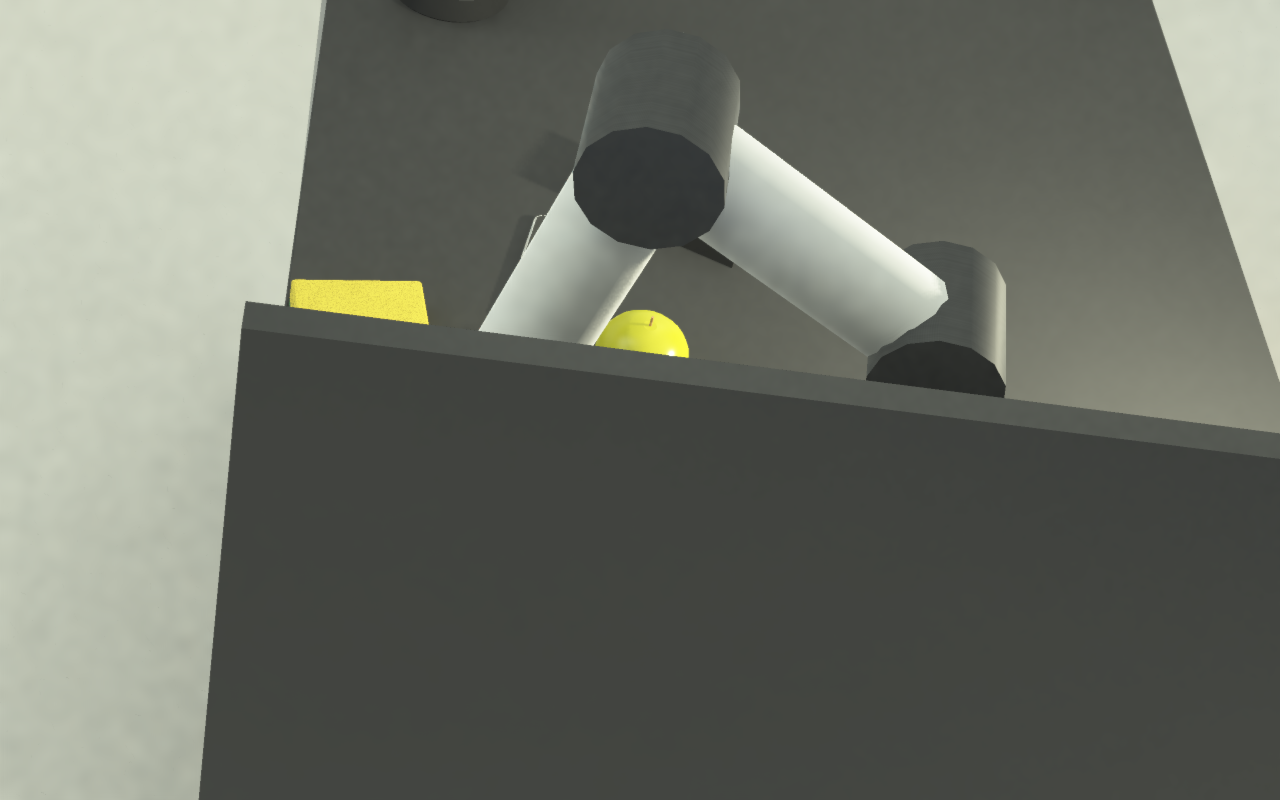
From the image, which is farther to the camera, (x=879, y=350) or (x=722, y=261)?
(x=722, y=261)

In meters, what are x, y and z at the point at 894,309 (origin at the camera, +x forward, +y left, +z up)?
(1.265, -0.157, 0.056)

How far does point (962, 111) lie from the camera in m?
2.19

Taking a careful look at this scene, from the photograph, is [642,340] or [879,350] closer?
[879,350]

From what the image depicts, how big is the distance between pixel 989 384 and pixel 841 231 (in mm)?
140

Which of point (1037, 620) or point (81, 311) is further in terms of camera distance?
point (81, 311)

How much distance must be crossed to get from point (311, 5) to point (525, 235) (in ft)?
5.26

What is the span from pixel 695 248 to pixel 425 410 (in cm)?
88.4

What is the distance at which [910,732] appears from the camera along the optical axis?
1316 mm

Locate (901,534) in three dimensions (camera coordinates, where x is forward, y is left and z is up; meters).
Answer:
(1.172, -0.149, -0.077)

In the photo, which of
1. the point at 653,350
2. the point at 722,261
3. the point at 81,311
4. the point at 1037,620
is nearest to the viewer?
the point at 1037,620

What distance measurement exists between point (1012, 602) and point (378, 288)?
754mm

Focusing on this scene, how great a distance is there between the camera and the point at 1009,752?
1335mm

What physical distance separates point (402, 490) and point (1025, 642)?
0.40 meters

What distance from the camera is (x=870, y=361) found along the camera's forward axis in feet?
4.24

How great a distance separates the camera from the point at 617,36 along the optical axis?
2159 mm

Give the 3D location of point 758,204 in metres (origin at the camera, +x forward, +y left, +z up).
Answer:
(1.205, -0.070, 0.115)

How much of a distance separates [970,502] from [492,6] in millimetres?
1126

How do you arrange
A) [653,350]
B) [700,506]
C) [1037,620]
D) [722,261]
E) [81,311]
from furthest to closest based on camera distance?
[81,311] → [722,261] → [653,350] → [1037,620] → [700,506]

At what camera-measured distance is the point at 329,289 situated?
1.77 m

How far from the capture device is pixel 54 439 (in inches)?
104.01

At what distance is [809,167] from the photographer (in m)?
2.07

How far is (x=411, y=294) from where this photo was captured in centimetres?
178.9
